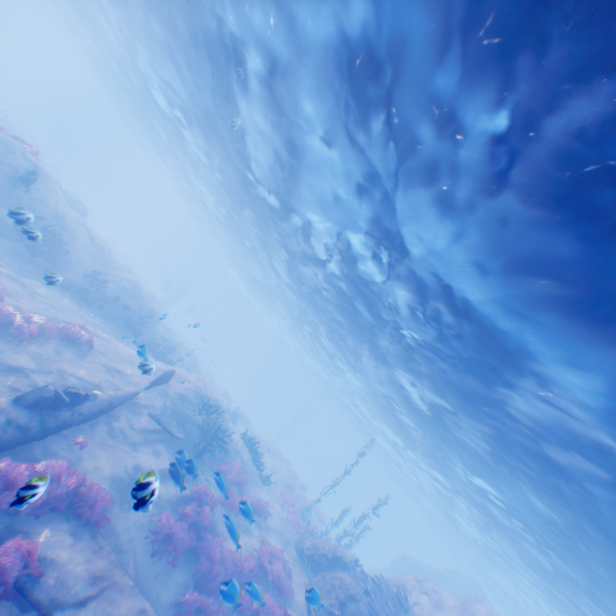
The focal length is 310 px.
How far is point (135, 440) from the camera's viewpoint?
448 inches

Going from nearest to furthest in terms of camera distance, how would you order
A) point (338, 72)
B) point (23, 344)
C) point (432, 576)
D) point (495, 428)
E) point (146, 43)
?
point (338, 72) < point (23, 344) < point (495, 428) < point (146, 43) < point (432, 576)

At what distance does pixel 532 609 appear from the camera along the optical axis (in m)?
29.6

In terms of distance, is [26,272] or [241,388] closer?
[26,272]

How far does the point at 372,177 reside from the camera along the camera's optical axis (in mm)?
10258

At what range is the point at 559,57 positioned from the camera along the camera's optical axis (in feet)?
16.1

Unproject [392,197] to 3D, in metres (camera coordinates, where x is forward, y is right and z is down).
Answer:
(10.06, 2.75, -3.60)

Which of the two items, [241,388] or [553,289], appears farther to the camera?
[241,388]

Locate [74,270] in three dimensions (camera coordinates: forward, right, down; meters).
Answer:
(17.53, -13.29, -2.11)

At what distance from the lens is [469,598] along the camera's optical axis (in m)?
16.8

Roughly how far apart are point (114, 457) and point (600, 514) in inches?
693

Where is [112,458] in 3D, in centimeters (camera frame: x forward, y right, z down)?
(1016, -646, 497)

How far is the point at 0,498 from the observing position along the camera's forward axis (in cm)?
639

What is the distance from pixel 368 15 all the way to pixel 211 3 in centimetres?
827

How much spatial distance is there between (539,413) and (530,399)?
61 centimetres

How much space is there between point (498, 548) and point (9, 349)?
117 feet

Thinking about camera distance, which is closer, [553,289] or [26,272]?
[553,289]

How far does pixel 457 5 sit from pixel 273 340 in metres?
73.2

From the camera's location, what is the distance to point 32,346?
10797mm

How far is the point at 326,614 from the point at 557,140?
16.7 meters

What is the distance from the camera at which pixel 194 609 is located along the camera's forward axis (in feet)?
31.4

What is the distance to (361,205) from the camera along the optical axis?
11711 millimetres

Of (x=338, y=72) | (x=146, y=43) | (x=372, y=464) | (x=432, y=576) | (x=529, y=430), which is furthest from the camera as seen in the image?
(x=372, y=464)
